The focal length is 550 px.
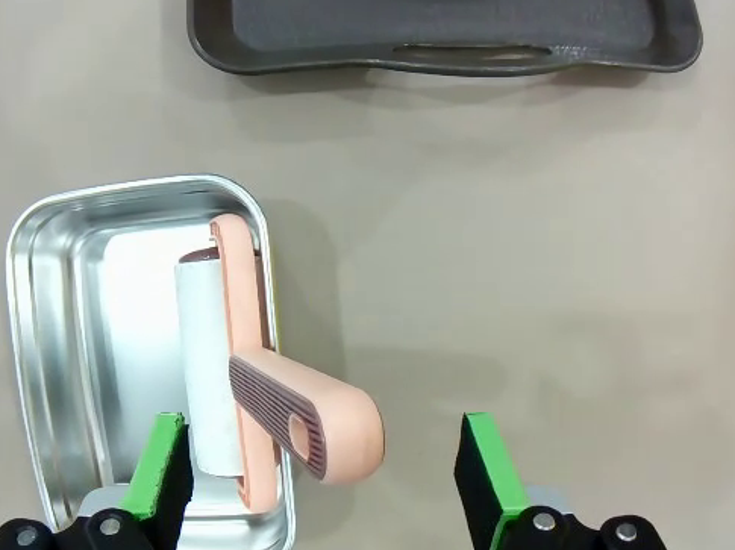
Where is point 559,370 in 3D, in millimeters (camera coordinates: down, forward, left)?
(51, 283, -105)

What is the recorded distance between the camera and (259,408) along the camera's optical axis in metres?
0.173

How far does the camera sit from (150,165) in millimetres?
273

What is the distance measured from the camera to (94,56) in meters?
0.271

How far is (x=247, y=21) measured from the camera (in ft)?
0.880

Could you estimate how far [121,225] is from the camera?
0.873 feet

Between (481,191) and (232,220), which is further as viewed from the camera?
(481,191)

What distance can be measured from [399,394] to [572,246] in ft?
0.400

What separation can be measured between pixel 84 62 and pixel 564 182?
0.279 meters

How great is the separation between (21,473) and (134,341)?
0.396ft

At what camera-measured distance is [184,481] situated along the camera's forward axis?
122 mm

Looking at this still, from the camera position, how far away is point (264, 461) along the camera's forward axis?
0.222m

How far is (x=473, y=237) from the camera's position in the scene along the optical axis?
0.918 feet

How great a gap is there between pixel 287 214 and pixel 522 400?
0.521 ft

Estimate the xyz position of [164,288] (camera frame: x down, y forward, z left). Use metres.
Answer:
(0.007, 0.273, 0.106)

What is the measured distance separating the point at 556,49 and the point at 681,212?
0.118 m

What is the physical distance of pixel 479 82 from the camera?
0.278 meters

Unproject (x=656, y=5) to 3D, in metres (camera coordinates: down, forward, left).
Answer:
(-0.164, 0.272, -0.177)

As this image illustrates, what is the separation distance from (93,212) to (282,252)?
0.324 feet

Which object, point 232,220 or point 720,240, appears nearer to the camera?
point 232,220
